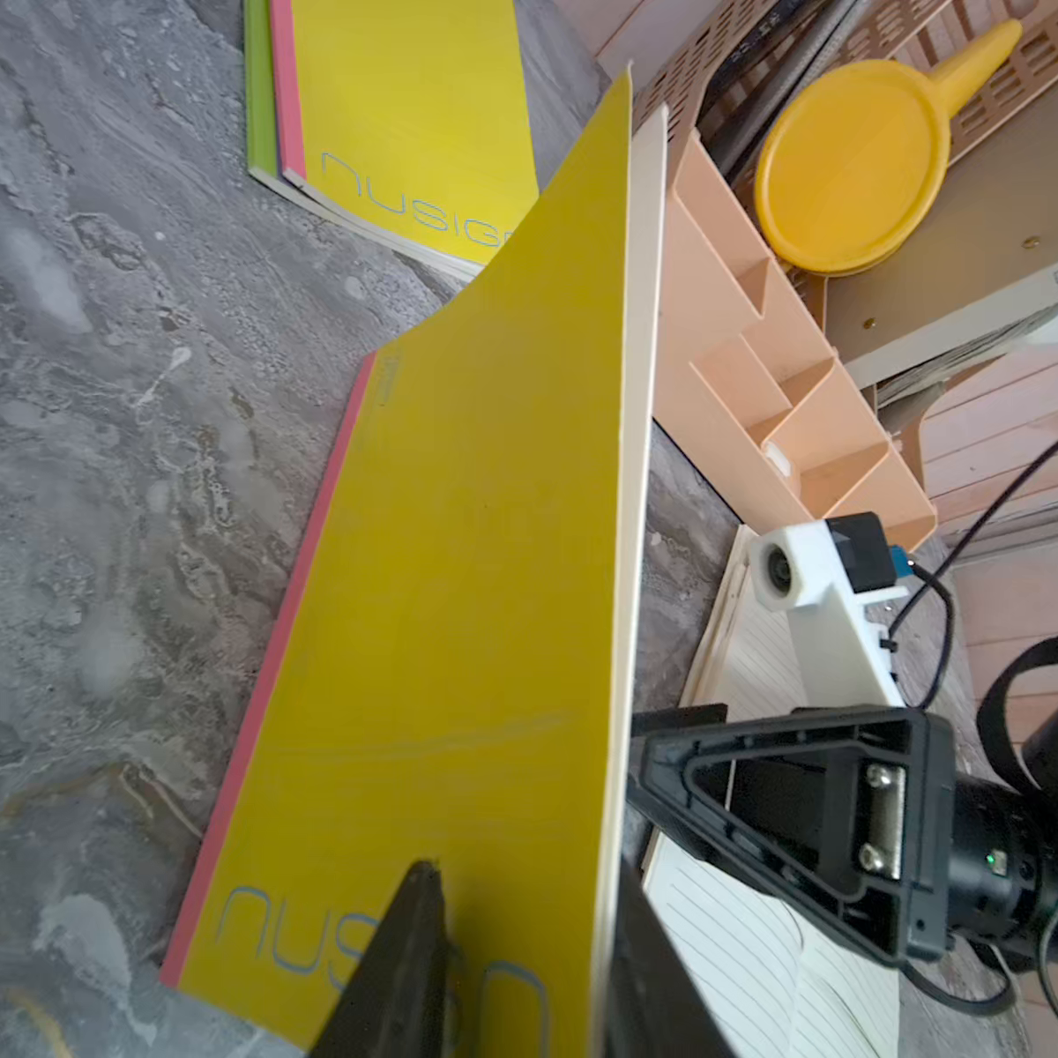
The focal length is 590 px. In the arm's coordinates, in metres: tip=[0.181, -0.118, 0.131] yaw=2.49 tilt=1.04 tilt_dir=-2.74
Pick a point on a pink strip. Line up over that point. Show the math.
Pink strip: pixel (353, 409)
Where the gripper would land: (356, 852)
Error right in the picture ≈ 0.014 m
Error up in the picture ≈ 0.148 m
Picture right, in the arm's axes = (cos(yaw), sin(yaw)) = (cos(2.49), sin(2.49)) = (-0.795, 0.606)
Picture up, in the arm's axes = (-sin(yaw), cos(yaw)) = (-0.606, -0.795)
Move = error right × picture right + error up × picture up = 0.014 × (-0.795, 0.606) + 0.148 × (-0.606, -0.795) = (-0.101, -0.109) m
New position = tip + move = (0.181, -0.118) + (-0.101, -0.109) = (0.080, -0.227) m
Distance to move = √((-0.101)² + (-0.109)²) = 0.149 m
Already lined up (within 0.02 m)? 0.149 ≥ 0.02, so no
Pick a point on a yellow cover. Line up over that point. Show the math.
Yellow cover: pixel (406, 137)
Where the gripper would land: (356, 852)
Error right in the picture ≈ 0.022 m
Error up in the picture ≈ 0.296 m
Picture right, in the arm's axes = (cos(yaw), sin(yaw)) = (cos(2.49), sin(2.49)) = (-0.795, 0.606)
Picture up, in the arm's axes = (-sin(yaw), cos(yaw)) = (-0.606, -0.795)
Move = error right × picture right + error up × picture up = 0.022 × (-0.795, 0.606) + 0.296 × (-0.606, -0.795) = (-0.197, -0.222) m
New position = tip + move = (0.181, -0.118) + (-0.197, -0.222) = (-0.016, -0.340) m
Distance to move = √((-0.197)² + (-0.222)²) = 0.297 m
Already lined up (within 0.02 m)? 0.297 ≥ 0.02, so no
